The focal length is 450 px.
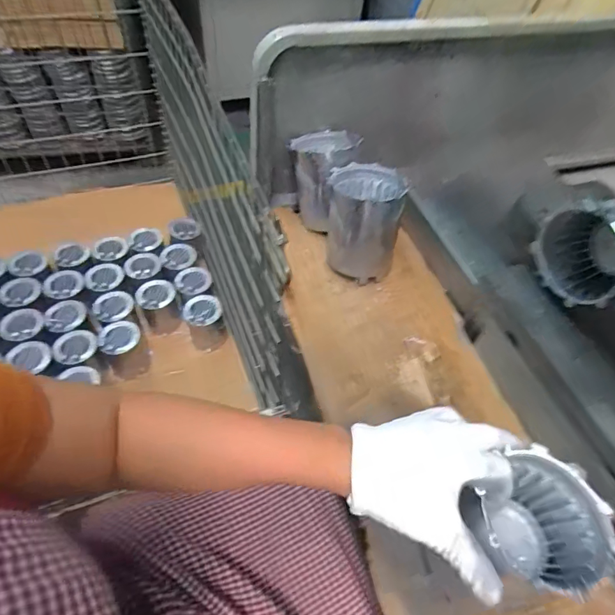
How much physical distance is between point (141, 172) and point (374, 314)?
1.468 metres

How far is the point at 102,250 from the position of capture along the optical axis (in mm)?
1126

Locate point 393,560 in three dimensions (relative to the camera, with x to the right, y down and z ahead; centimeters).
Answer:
(7.5, 22.0, 39.1)

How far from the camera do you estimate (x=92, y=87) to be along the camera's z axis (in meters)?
1.463

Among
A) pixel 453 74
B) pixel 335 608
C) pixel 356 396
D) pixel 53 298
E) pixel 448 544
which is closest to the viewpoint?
pixel 448 544

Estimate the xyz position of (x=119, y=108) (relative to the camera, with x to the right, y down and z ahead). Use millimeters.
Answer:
(-636, -675, 1519)

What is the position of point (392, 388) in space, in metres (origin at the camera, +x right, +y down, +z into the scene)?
(0.093, 0.089, 0.490)

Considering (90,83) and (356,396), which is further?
(90,83)

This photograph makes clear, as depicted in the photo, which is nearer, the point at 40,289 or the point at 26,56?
the point at 40,289

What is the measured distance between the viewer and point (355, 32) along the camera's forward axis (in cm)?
50.9

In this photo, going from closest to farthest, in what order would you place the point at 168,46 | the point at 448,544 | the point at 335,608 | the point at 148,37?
the point at 448,544, the point at 335,608, the point at 168,46, the point at 148,37

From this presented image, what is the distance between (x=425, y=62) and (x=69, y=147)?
1496 millimetres

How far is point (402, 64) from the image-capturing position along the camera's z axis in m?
0.581

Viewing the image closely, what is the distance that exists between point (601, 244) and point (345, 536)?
1.485 ft

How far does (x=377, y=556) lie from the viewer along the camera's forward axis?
1.293ft

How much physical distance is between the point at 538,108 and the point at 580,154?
0.204 metres

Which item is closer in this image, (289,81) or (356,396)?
(356,396)

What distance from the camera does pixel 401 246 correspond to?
2.074 feet

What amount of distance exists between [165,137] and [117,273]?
561 mm

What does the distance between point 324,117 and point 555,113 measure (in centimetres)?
38.4

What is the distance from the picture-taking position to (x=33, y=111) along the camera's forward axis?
1.526 m

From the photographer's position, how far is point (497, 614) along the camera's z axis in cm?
37.4

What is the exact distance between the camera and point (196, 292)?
3.510 feet
